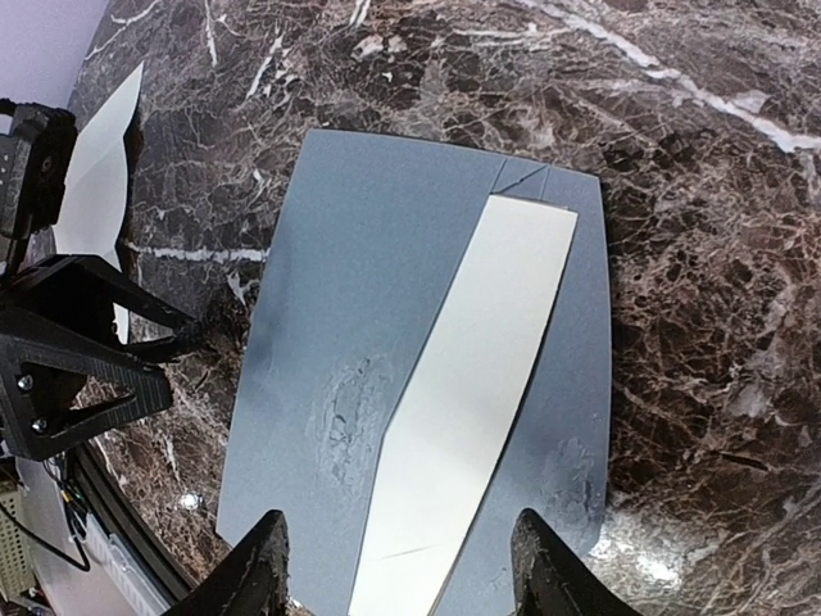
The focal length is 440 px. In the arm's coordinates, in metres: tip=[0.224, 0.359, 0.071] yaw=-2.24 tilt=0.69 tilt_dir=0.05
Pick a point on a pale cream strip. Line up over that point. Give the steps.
Pale cream strip: pixel (468, 398)
Where the gripper would land: (477, 469)
Offset right in the picture ≈ -0.004 m
Offset up in the picture ≈ 0.025 m
Picture right, in the arm's axes = (cos(yaw), sin(yaw)) = (cos(-2.24), sin(-2.24)) = (-0.620, -0.784)
Picture up, in the arm's axes = (-sin(yaw), cos(yaw)) = (0.784, -0.620)
Move = offset right × picture right + offset up × picture up = -0.004 × (-0.620, -0.784) + 0.025 × (0.784, -0.620) = (0.022, -0.012) m
New position = tip + move = (0.224, 0.359) + (0.022, -0.012) = (0.246, 0.347) m
Length of the move = √(0.022² + (-0.012)²) = 0.025 m
Lined up before moving (within 0.02 m)? 0.025 ≥ 0.02, so no
